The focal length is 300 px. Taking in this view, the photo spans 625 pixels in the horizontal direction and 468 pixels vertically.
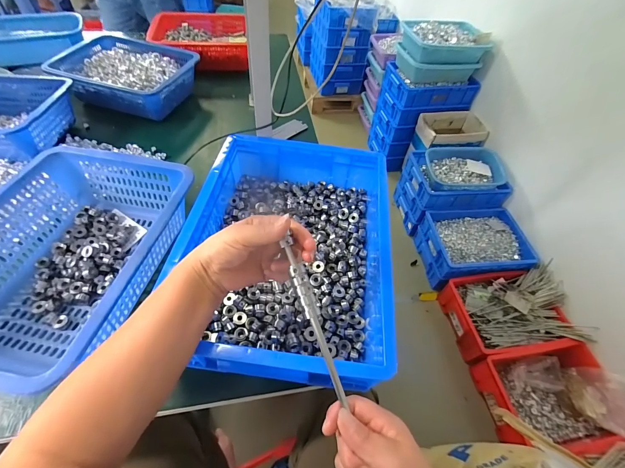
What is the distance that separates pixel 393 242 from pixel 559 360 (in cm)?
80.9

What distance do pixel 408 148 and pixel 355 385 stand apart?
166.4 centimetres

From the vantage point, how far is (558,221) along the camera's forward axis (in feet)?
4.668

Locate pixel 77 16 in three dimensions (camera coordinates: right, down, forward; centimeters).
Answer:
(-70.4, -65.4, 89.4)

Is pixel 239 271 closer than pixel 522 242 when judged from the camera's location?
Yes

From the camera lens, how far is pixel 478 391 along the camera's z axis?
45.32 inches

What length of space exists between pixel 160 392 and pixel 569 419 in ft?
4.628

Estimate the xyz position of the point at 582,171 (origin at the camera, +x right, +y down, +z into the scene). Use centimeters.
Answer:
(111.3, -25.9, 125.1)

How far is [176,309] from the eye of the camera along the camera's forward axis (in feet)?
1.009

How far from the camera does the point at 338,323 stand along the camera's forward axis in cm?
45.3

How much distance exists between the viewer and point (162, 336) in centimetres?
29.5

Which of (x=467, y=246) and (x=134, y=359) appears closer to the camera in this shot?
(x=134, y=359)

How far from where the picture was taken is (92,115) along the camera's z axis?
80.8cm

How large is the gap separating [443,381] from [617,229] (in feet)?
2.854

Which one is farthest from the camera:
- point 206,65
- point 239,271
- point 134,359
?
point 206,65

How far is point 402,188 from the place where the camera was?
165.4 centimetres

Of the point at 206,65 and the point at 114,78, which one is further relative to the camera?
the point at 206,65

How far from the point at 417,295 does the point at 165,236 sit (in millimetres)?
1235

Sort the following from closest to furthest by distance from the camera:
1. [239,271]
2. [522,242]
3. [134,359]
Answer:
[134,359], [239,271], [522,242]

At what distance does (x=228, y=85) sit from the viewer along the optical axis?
956 mm

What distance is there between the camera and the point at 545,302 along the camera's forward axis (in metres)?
1.254

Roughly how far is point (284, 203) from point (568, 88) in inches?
55.12

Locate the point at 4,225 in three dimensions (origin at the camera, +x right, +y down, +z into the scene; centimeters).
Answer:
(-47.5, -1.3, 46.0)
